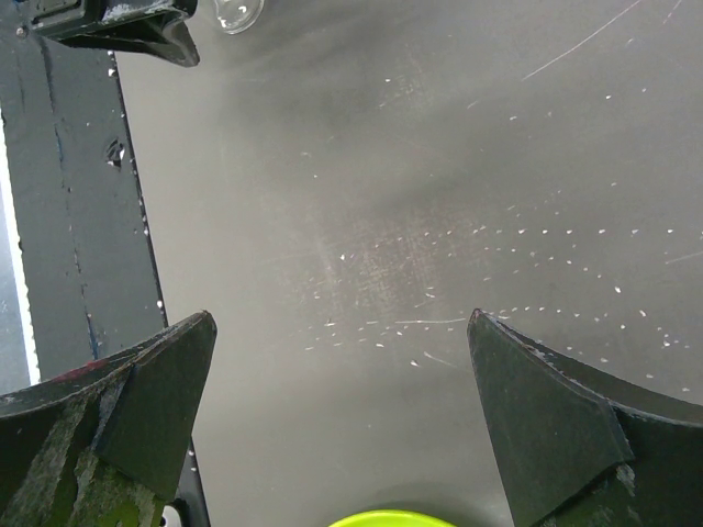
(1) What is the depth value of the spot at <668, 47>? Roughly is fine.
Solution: 22 centimetres
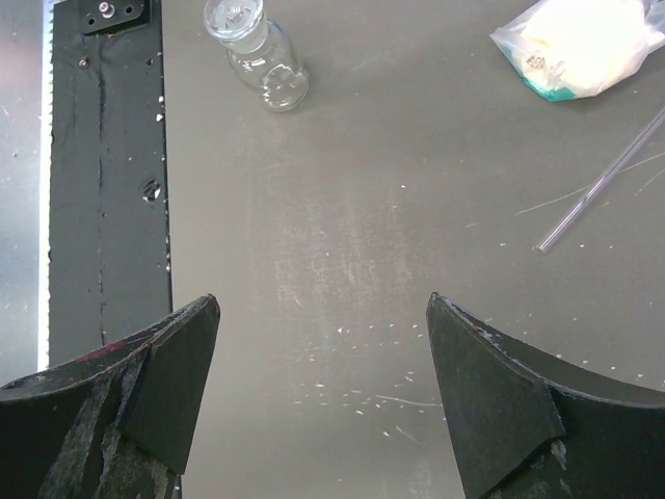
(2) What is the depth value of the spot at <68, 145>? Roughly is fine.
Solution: 37 centimetres
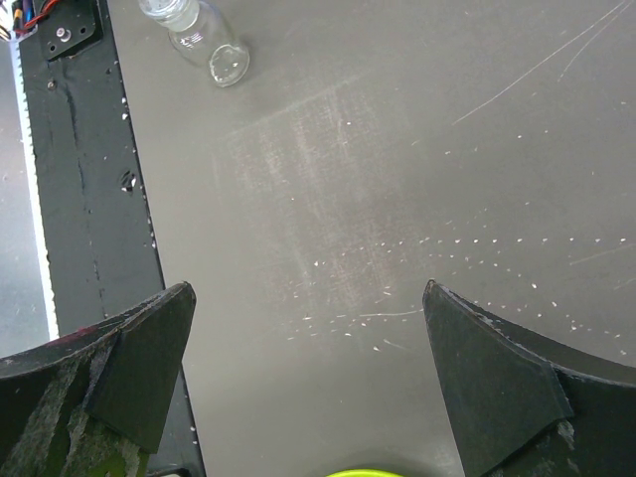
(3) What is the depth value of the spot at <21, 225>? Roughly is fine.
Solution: 38 centimetres
